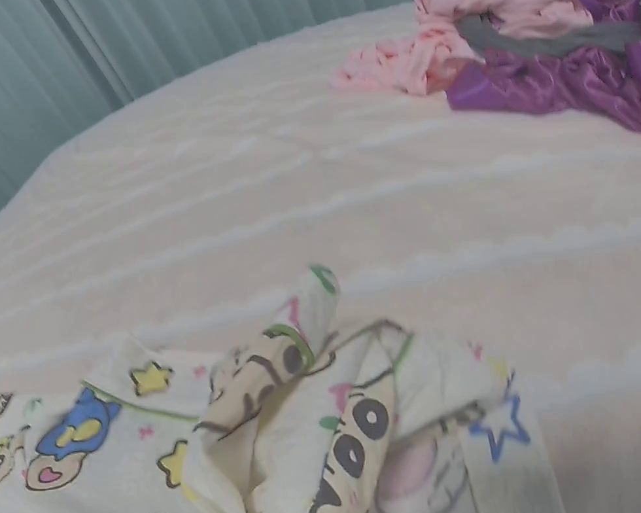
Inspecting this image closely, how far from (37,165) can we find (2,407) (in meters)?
1.848

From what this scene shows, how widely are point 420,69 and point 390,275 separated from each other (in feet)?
0.854

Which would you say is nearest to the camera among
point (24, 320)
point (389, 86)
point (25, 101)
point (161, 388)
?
point (161, 388)

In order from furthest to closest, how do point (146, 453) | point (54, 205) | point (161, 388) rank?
point (54, 205), point (161, 388), point (146, 453)

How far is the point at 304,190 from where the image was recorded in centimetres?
26.6

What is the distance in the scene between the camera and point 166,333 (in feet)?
0.602

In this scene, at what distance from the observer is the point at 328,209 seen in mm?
239

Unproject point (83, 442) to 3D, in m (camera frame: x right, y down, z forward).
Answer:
(-0.107, 0.083, 0.114)

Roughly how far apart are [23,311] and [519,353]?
404mm

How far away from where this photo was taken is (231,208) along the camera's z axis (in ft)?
0.898

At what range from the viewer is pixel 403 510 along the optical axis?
3.79 inches

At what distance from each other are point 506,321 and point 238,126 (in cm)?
37.9

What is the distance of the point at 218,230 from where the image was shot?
0.834ft

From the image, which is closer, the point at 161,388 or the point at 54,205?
the point at 161,388

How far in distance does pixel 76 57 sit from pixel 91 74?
0.333 ft

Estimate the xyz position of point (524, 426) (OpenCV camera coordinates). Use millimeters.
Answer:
(79, 56, 111)

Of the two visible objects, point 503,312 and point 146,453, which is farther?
point 503,312

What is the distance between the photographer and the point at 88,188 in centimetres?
47.0

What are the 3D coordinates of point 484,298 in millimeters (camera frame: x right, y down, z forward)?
(78, 16, 161)

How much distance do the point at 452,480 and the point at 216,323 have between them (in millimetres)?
139

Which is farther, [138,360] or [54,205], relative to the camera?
[54,205]

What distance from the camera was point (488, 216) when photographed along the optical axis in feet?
0.664

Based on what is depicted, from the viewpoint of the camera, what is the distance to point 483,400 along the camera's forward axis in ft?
0.377
